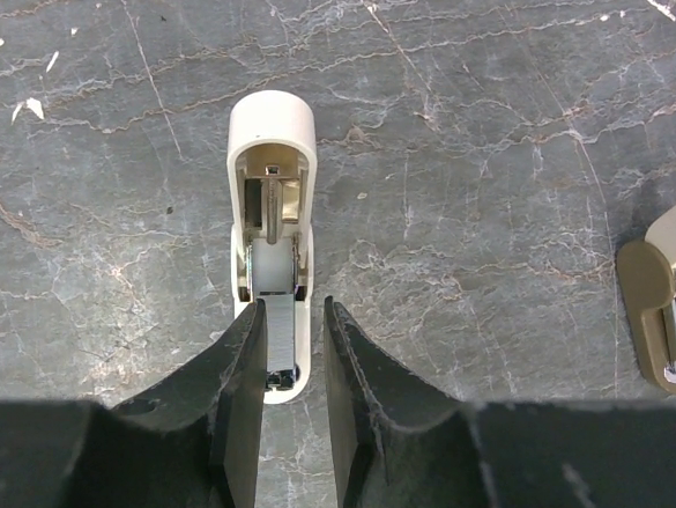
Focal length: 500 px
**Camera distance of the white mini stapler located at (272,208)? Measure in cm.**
14.4 cm

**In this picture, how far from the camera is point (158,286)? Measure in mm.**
180 mm

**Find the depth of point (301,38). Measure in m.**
0.181 m

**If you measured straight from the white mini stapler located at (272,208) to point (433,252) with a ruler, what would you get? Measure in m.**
0.076 m

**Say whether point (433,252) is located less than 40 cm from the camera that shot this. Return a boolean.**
true

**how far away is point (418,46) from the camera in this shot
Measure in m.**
0.187 m

